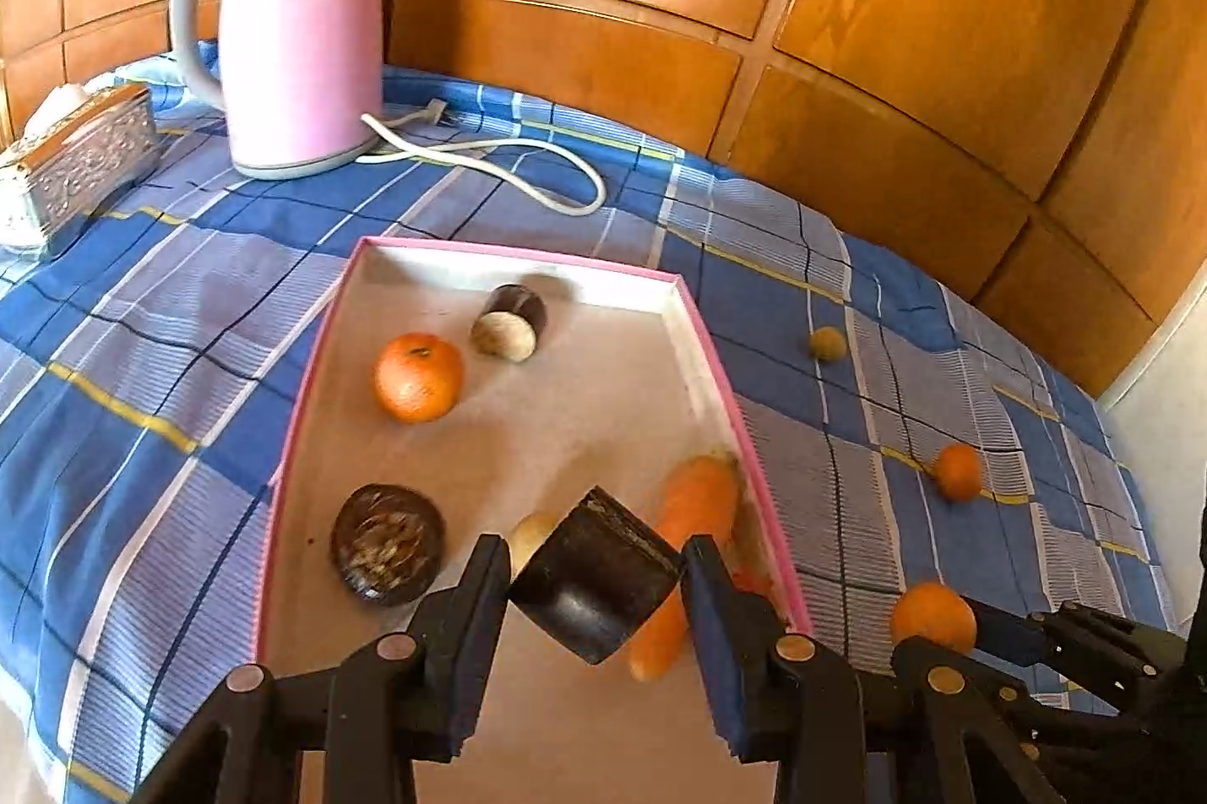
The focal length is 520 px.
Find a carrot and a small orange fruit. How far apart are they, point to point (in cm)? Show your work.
Carrot: pixel (698, 491), depth ≈ 20.4 cm
Small orange fruit: pixel (416, 373), depth ≈ 19.8 cm
Offset in the image plane ≈ 12.2 cm
Depth offset = 20.4 − 19.8 = 0.6 cm
Total distance = √(offset in the image plane² + depth offset²) = √(12.2² + 0.6²) = 12.2 cm
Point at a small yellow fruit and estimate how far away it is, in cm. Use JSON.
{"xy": [824, 343], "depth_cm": 33.9}
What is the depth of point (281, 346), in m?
0.230
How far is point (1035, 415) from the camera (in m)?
0.407
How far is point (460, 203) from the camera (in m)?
0.353
